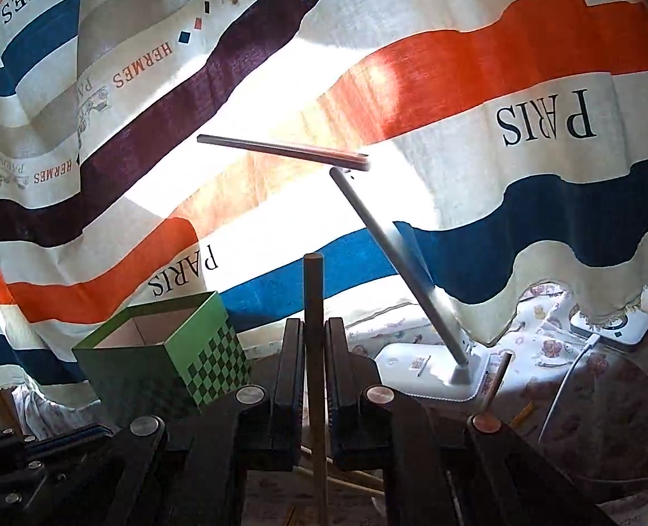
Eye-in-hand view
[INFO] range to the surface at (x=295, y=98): 32 cm.
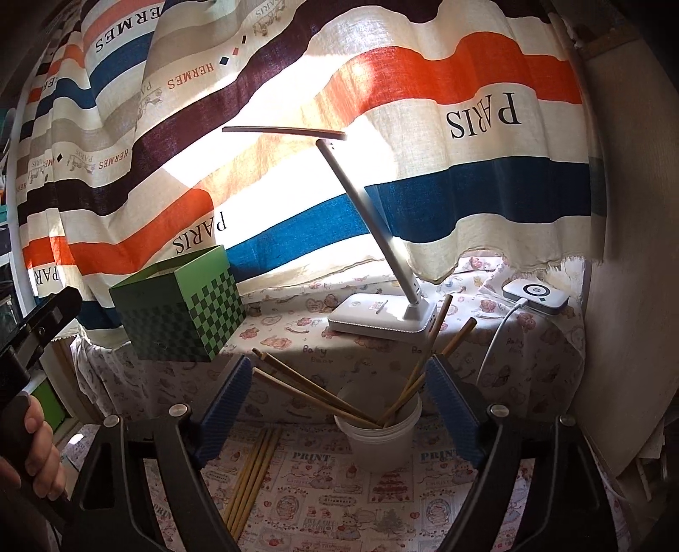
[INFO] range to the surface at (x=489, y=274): 37 cm.
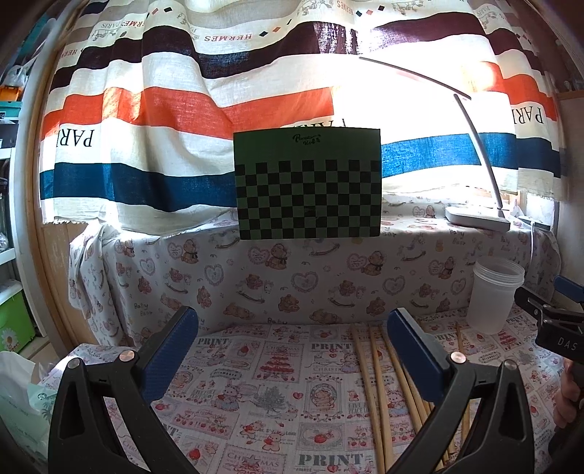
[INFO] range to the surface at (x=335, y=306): 32 cm.
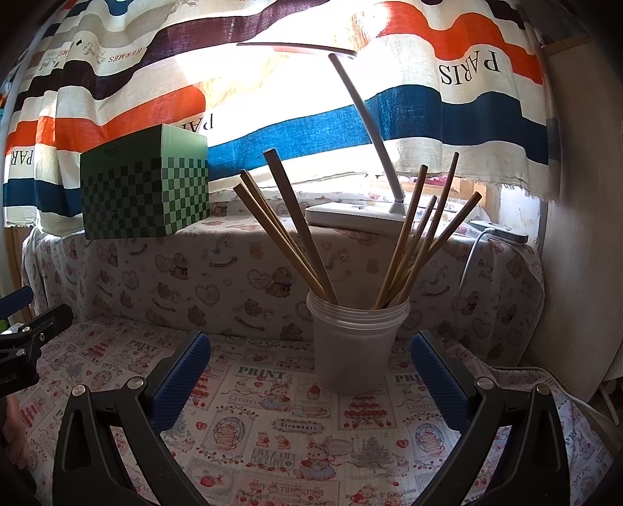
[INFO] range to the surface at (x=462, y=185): 39 cm.
